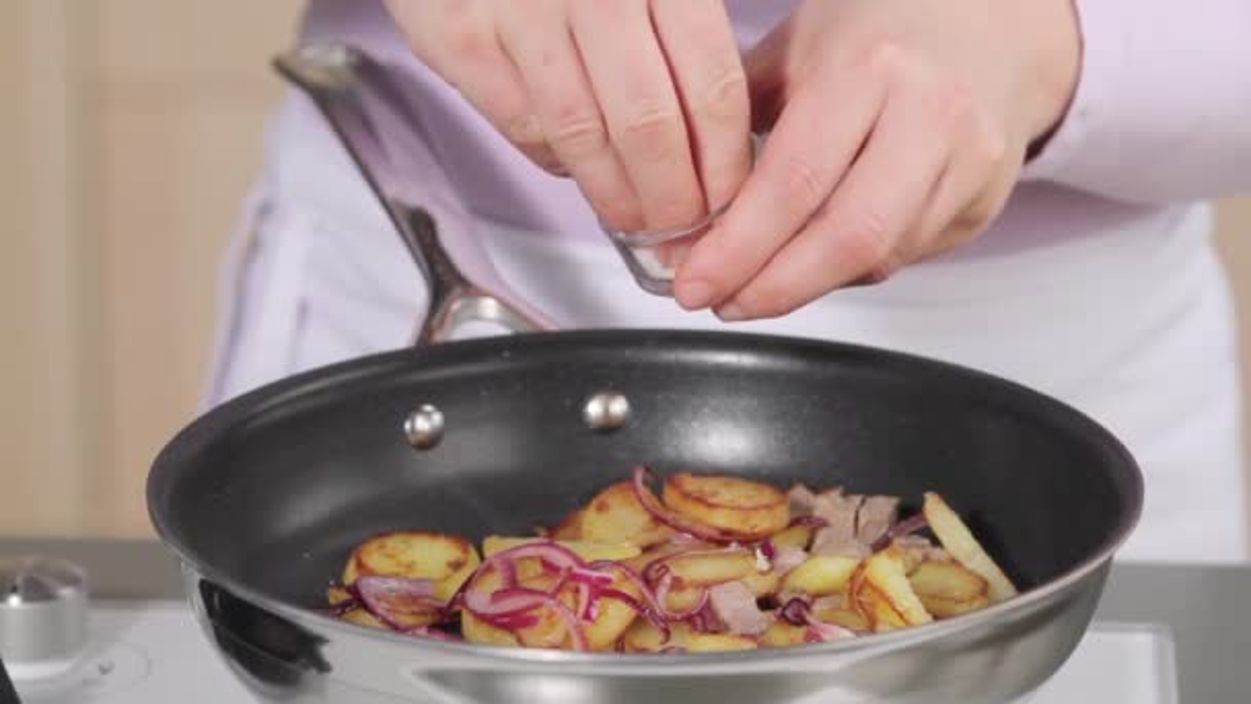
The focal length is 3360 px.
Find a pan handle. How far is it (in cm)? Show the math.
Position in the image: (375, 153)
Opposite edges: (317, 44), (515, 332)
Apparent span = √((515 - 317)² + (332 - 44)²) = 349 px
Physical span ≈ 12.0 cm
Depth = focal length × physical span / apparent span = 3360 × 12.0 / 349 = 115.5 cm
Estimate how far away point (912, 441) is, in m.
1.034
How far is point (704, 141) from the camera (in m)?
0.967
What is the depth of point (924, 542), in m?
1.000
